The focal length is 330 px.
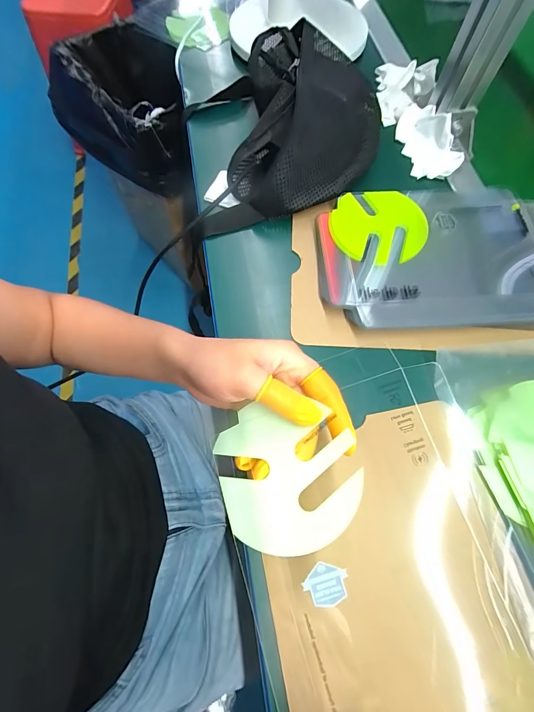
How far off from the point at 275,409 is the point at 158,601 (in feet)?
0.818

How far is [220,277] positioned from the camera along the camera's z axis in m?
0.349

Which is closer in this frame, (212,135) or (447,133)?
(447,133)

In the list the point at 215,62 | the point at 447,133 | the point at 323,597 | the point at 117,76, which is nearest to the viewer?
the point at 323,597

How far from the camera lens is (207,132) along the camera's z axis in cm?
44.8

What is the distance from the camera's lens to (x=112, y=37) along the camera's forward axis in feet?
2.690

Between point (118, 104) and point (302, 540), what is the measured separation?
893 mm

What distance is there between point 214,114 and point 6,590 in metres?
0.543

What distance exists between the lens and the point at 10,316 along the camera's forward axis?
0.828ft

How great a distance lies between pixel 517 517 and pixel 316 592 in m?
0.173

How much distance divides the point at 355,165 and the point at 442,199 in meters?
0.100

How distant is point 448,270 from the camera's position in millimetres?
317

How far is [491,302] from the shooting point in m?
0.303

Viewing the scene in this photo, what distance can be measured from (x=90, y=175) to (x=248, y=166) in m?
1.151

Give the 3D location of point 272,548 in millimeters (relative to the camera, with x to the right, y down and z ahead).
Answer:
(3, 116, 198)

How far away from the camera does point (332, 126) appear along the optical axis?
0.365m

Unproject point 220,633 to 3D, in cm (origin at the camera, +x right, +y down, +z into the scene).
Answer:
(-5.0, 29.7, 35.1)

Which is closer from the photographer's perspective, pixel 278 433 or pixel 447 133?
pixel 278 433

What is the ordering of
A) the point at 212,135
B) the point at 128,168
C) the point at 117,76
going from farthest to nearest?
the point at 117,76 → the point at 128,168 → the point at 212,135

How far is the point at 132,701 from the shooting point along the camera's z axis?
12.88 inches

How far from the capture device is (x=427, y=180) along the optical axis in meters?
0.395

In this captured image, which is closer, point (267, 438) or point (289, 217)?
point (267, 438)

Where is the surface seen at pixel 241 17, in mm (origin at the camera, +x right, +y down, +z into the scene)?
(-41, -556, 539)
